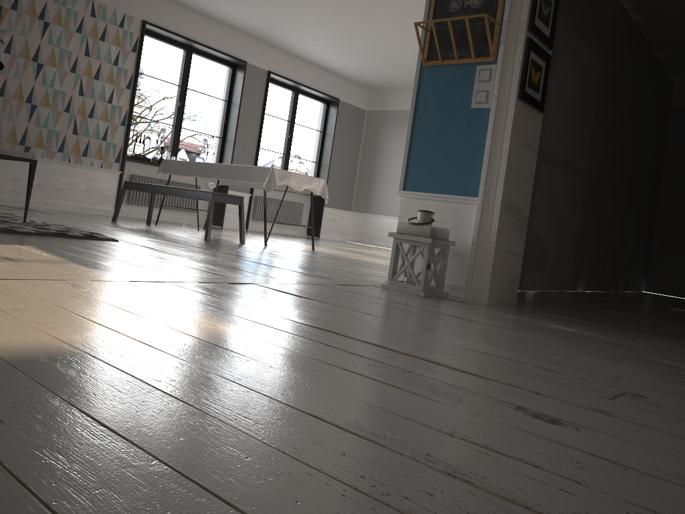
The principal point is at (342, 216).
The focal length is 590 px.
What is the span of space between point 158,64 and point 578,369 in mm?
44591

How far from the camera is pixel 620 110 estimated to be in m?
6.45

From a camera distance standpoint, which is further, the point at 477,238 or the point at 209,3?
the point at 209,3

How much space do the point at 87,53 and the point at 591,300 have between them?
20.9ft

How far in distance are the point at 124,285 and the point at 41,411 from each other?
132 centimetres

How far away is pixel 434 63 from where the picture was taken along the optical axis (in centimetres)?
372

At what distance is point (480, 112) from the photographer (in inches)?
138

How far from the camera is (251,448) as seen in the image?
2.74 feet

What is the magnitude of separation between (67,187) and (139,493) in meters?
7.39

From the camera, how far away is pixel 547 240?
17.0ft

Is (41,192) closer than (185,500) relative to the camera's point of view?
No

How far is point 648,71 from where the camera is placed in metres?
7.18

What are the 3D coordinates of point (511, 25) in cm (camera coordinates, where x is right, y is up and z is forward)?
(97, 110, 340)

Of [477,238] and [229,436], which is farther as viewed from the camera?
[477,238]

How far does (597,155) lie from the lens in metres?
5.98

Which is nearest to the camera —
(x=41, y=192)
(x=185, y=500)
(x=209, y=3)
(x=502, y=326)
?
(x=185, y=500)

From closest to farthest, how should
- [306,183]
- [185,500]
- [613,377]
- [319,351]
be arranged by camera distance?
[185,500], [319,351], [613,377], [306,183]

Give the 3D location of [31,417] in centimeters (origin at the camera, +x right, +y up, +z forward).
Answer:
(-44, -28, 83)

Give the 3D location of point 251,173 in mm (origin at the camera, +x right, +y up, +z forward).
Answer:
(-927, 442, 6011)

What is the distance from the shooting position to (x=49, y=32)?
22.8ft

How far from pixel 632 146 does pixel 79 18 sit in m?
6.82

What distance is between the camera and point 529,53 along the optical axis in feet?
11.1

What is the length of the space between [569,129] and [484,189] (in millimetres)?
2360
